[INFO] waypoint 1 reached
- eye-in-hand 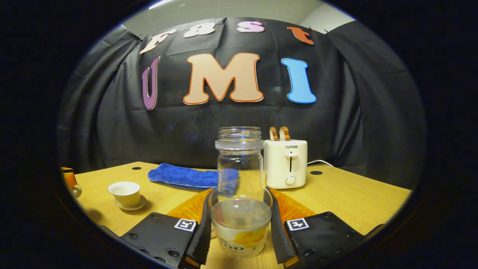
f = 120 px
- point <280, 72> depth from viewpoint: 469 mm
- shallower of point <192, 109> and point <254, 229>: point <254, 229>
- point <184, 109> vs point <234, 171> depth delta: 409 mm
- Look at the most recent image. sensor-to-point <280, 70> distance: 468 mm
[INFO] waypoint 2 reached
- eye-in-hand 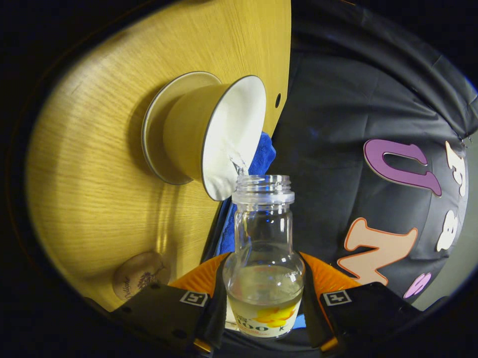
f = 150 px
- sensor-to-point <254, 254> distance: 92 mm
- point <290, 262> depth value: 87 mm
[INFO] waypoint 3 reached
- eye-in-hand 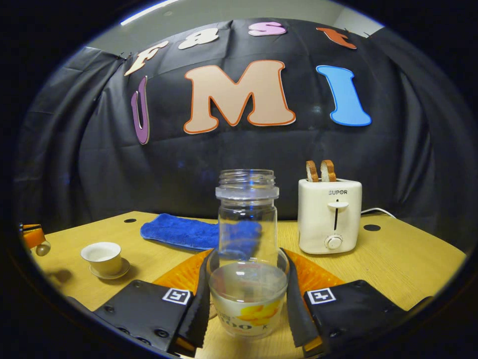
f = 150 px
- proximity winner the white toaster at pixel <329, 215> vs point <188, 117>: the white toaster at pixel <329, 215>
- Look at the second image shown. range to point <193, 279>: 78 mm
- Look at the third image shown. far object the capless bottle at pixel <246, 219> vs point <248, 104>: point <248, 104>
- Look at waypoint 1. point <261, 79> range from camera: 487 mm
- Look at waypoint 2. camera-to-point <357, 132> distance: 418 mm
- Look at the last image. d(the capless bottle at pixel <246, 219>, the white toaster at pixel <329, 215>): 216 mm
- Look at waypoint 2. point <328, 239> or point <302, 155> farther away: point <302, 155>
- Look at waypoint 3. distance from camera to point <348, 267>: 167 mm
